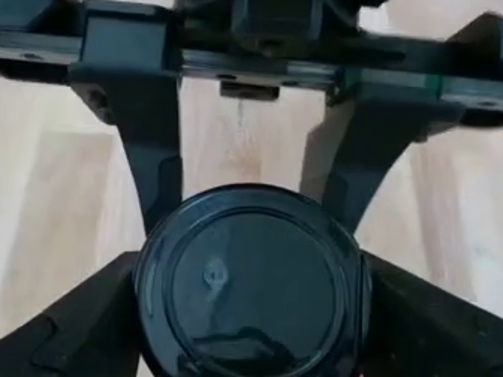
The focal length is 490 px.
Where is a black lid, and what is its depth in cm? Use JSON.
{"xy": [252, 298], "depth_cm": 8.7}
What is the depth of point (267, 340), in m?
0.083
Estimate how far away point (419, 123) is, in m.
0.143
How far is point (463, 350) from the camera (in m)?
0.063
